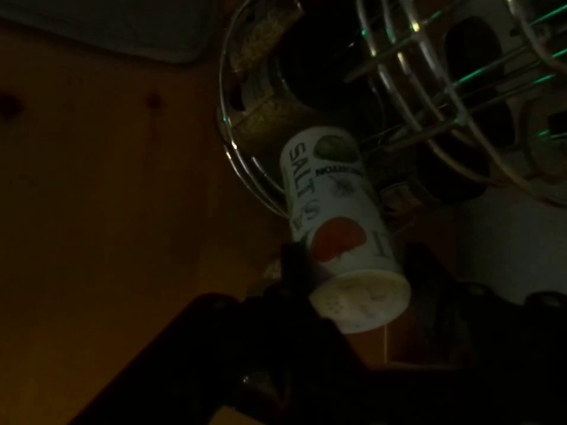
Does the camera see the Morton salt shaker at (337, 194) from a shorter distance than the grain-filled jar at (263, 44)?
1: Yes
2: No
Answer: 1
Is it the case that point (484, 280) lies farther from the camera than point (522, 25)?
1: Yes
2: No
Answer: 1
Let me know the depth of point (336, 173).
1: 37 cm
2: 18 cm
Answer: 2
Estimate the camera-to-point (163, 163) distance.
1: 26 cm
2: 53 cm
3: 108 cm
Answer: 1
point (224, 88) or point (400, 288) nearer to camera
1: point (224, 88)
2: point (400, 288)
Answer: 2
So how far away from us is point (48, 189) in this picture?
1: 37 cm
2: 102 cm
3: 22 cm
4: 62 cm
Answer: 3
